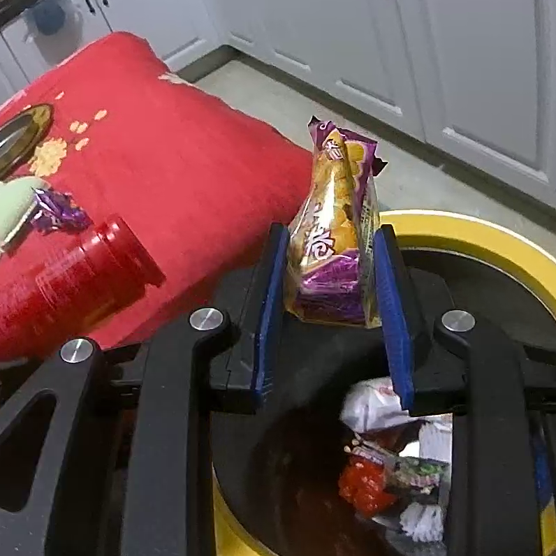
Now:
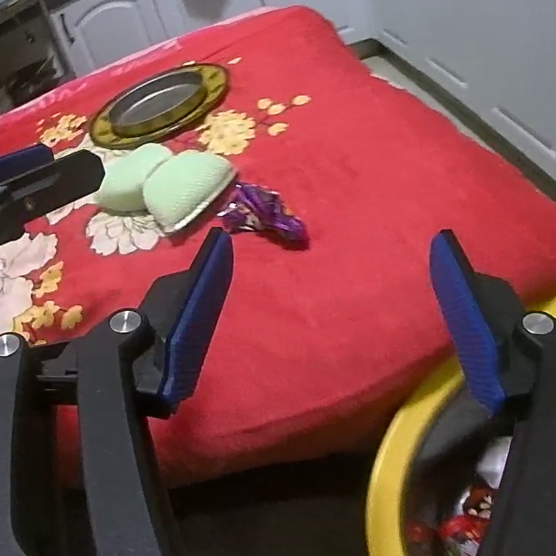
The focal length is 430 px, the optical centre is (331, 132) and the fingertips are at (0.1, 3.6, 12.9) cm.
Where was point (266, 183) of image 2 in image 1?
[68, 189]
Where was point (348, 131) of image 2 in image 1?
[131, 131]
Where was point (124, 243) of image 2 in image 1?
out of view
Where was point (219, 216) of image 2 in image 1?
[33, 224]
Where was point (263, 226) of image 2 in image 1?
[61, 223]
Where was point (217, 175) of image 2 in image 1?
[31, 192]
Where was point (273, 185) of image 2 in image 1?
[72, 189]
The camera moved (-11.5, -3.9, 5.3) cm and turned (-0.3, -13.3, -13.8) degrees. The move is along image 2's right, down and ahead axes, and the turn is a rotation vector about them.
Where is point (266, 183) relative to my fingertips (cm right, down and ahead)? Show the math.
Match in image 1: (68, 189)
Lens distortion: too large to triangulate
Depth ≈ 35.6 cm
Right of the camera = (x - centre x) · depth / focal length = (266 - 331) · 35.6 / 430 = -5.4 cm
Down from the camera = (y - centre y) · depth / focal length = (183 - 132) · 35.6 / 430 = 4.2 cm
Offset = (right, down, depth) - fingertips = (-5.4, 4.2, 35.6) - (0.1, 3.6, 12.9) = (-5.5, 0.6, 22.7) cm
Would the fingertips close on that exact spot? no
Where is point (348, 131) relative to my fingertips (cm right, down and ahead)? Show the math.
Match in image 1: (131, 131)
Lens distortion: too large to triangulate
Depth ≈ 38.7 cm
Right of the camera = (x - centre x) · depth / focal length = (348 - 331) · 38.7 / 430 = 1.5 cm
Down from the camera = (y - centre y) · depth / focal length = (131 - 132) · 38.7 / 430 = -0.1 cm
Offset = (right, down, depth) - fingertips = (1.5, -0.1, 38.7) - (0.1, 3.6, 12.9) = (1.4, -3.7, 25.8) cm
Would the fingertips close on that exact spot? no
